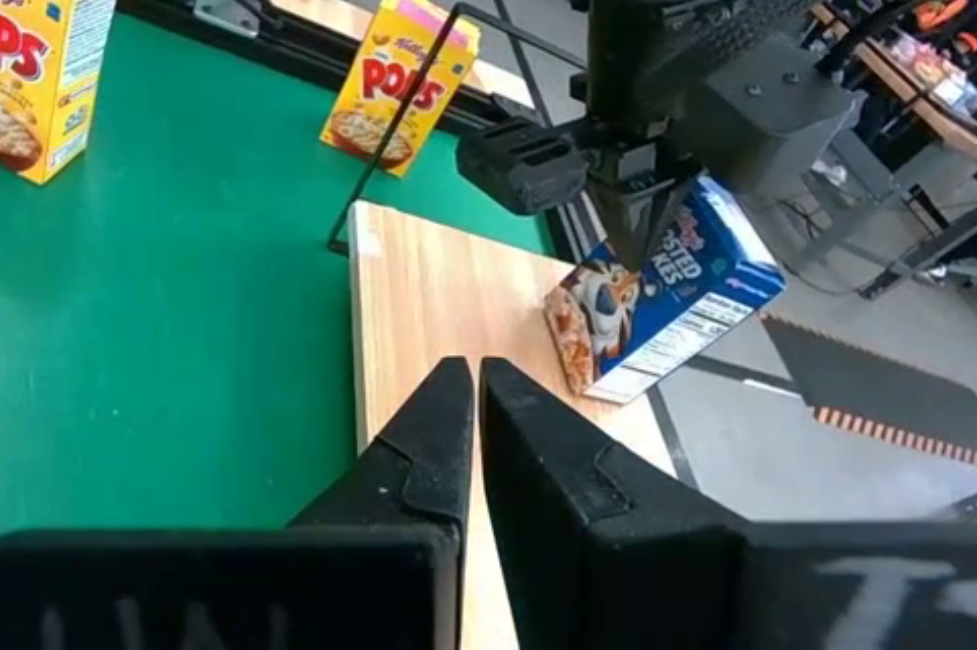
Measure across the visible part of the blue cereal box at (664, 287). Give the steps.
Physical size ~ 12.9 cm
Opposite edges: (561, 361), (750, 226)
Apparent size = sqrt((750 - 561)**2 + (361 - 226)**2) = 232 px
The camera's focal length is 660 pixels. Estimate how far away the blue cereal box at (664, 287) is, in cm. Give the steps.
Depth = focal length * physical size / apparent size = 660 * 12.9 / 232 = 36.7 cm
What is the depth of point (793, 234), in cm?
327.8
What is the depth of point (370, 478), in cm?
6.6
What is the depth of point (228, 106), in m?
0.49
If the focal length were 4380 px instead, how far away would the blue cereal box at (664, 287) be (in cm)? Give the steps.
Depth = focal length * physical size / apparent size = 4380 * 12.9 / 232 = 243.5 cm
